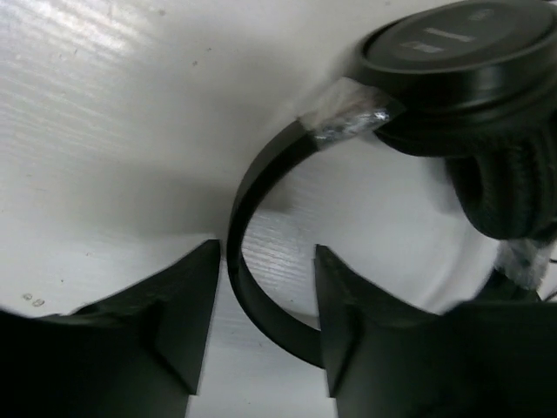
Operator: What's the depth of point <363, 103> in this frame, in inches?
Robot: 4.4in
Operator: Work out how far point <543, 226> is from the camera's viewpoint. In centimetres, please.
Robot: 14.1cm
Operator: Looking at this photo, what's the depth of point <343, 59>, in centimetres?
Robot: 14.9cm
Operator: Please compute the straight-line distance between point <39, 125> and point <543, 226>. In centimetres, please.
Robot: 20.4cm
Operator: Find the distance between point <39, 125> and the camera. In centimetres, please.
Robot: 12.6cm
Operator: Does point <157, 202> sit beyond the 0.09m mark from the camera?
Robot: yes
